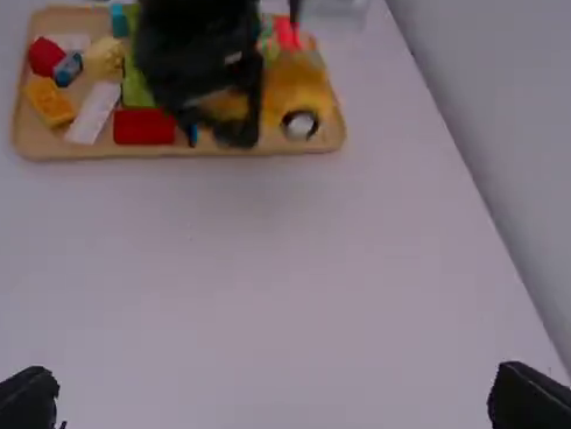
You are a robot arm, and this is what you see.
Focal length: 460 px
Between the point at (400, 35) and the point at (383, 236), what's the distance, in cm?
38.7
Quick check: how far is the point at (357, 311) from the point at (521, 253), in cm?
22.5
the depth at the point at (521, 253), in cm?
52.9
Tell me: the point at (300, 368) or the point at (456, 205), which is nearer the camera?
point at (300, 368)
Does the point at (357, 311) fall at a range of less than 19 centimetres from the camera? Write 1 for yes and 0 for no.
0
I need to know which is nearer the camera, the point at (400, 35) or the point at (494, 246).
point at (494, 246)
